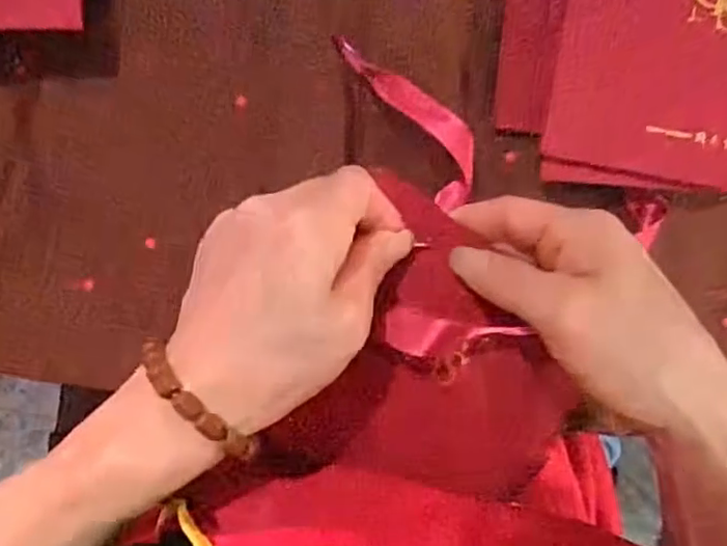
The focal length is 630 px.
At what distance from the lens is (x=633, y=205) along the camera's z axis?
0.31m

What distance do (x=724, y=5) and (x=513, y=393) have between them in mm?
205

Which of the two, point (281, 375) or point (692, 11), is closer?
point (281, 375)

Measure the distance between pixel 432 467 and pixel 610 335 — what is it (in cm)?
10.9

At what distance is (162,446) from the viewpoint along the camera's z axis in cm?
20.8

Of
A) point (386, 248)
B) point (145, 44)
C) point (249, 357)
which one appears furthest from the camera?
point (145, 44)

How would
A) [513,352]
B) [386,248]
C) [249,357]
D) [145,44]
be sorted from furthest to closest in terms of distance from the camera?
1. [145,44]
2. [513,352]
3. [386,248]
4. [249,357]

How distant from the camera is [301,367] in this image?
0.21 meters

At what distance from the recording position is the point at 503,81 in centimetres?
31.2

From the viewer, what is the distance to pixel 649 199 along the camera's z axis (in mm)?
311

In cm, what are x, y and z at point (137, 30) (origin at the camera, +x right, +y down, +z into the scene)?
(-11.2, -12.0, 31.4)

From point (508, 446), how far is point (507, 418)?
12 millimetres

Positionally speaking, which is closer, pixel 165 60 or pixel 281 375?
pixel 281 375

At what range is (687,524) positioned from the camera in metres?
0.24

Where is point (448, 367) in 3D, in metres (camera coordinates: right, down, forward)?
(0.039, 0.043, 0.286)

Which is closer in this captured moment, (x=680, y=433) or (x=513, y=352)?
(x=680, y=433)

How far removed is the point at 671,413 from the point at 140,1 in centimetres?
29.8

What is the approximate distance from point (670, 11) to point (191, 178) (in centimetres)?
25.7

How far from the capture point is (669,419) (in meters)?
0.22

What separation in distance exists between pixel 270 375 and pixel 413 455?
0.11 meters

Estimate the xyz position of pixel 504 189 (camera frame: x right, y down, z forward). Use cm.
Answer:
(7.1, -4.2, 31.7)

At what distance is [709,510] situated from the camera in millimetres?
230

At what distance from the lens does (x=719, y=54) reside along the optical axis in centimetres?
29.4
